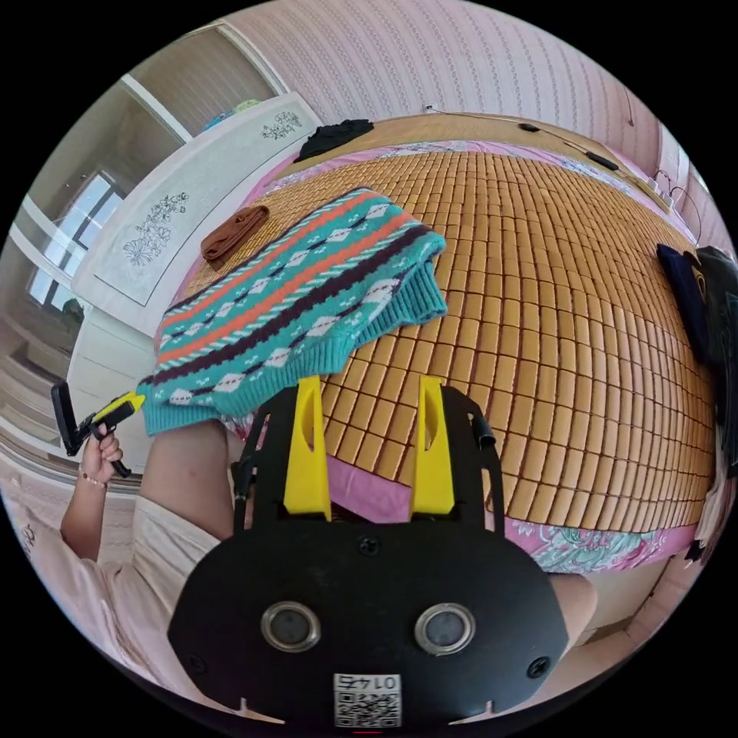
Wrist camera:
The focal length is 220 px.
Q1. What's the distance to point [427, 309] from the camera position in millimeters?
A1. 246 mm

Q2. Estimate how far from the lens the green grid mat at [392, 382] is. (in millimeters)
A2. I can't see the green grid mat here.

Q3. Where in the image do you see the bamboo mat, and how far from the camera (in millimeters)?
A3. [538, 307], 212 mm

